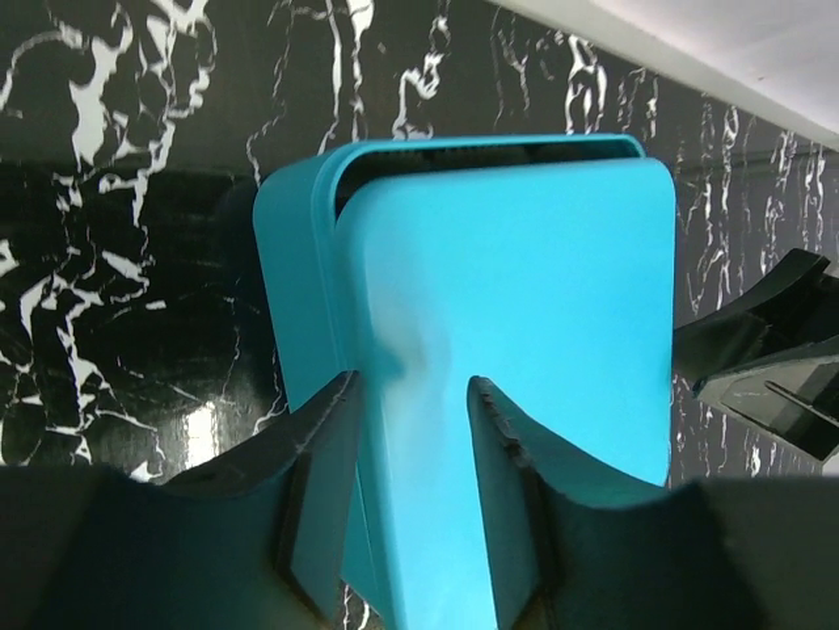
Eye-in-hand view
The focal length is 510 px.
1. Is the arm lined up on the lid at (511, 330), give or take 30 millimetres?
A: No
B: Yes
A
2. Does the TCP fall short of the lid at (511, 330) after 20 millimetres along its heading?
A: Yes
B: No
A
